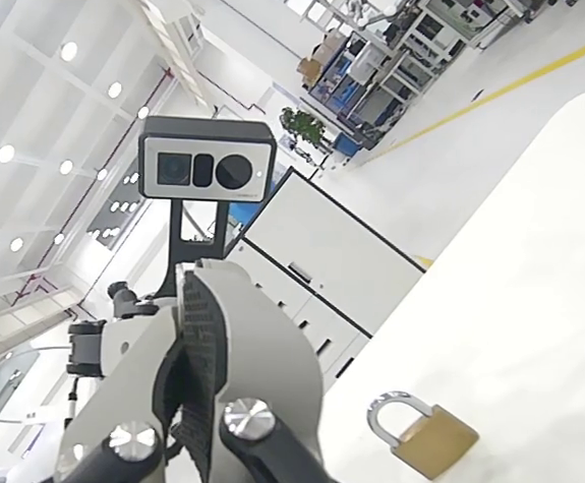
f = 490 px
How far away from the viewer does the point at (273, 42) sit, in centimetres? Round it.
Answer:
552 centimetres.
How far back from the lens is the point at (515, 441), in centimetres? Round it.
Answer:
30 centimetres.
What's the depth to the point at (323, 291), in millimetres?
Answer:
2298 millimetres.
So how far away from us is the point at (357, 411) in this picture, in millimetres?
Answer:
499 millimetres.
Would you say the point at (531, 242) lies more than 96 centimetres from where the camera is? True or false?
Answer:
False.
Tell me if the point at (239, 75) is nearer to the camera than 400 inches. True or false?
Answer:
True.
